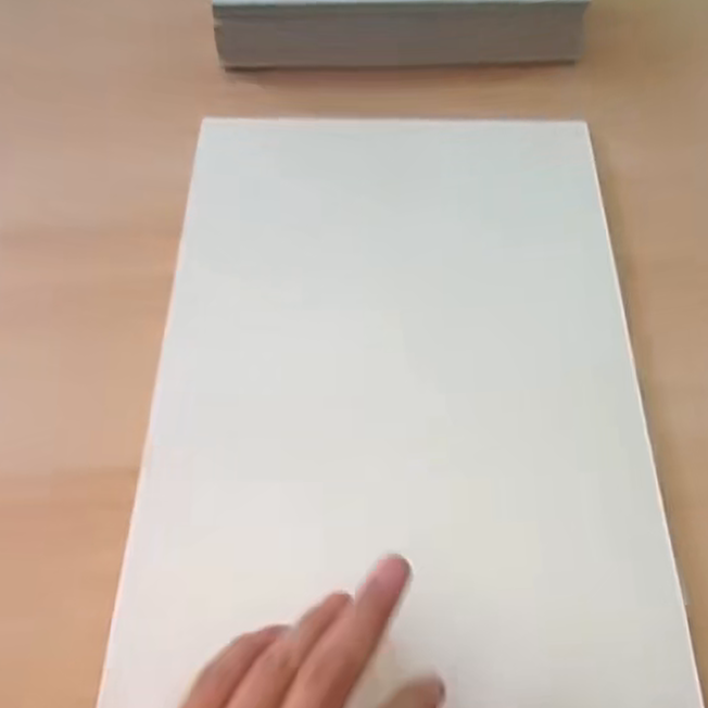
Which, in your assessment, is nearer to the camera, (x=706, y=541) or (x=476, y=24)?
(x=706, y=541)

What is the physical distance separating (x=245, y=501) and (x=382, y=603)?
11.1 centimetres

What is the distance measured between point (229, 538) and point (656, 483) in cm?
21.7

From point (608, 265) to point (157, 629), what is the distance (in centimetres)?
31.7

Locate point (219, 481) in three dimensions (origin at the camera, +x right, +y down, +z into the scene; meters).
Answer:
(-0.066, 0.063, 0.411)

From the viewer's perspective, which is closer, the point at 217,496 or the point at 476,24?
the point at 217,496

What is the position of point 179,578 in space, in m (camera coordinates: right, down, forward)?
(-0.082, 0.105, 0.391)

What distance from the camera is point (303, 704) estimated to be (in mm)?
298

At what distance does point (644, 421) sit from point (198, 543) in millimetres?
237

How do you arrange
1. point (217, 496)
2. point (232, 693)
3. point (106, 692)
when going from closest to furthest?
point (232, 693)
point (106, 692)
point (217, 496)

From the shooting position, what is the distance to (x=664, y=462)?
0.413 meters

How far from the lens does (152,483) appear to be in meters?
0.406

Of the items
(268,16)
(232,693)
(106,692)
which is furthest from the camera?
(268,16)

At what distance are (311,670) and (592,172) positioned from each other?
1.182 feet

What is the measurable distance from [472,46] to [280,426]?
34.0cm

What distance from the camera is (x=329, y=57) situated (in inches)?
23.45

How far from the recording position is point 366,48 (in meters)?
0.597

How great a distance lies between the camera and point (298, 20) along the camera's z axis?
22.56 inches

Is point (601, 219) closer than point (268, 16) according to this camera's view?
Yes

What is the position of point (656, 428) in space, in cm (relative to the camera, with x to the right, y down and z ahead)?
(16.1, 4.0, 42.5)

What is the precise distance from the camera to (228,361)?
0.437m

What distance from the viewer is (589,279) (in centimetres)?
47.8

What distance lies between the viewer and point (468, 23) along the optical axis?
0.587 metres
